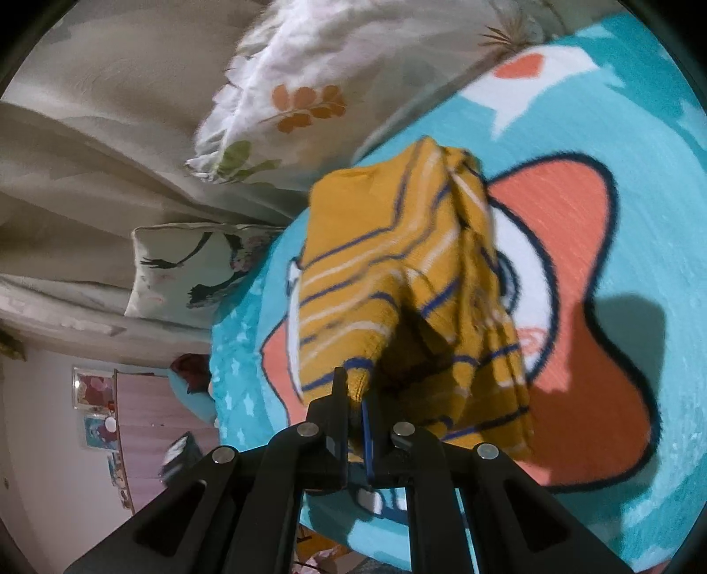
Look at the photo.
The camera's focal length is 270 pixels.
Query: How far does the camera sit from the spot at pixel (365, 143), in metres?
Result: 0.284 m
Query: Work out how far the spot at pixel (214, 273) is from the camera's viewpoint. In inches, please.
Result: 18.8 in
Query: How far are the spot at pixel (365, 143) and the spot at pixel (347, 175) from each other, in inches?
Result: 2.1 in
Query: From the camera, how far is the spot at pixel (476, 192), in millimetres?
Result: 178 mm
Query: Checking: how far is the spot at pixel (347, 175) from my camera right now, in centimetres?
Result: 27.9 cm
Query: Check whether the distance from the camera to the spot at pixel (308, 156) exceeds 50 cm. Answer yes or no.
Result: no
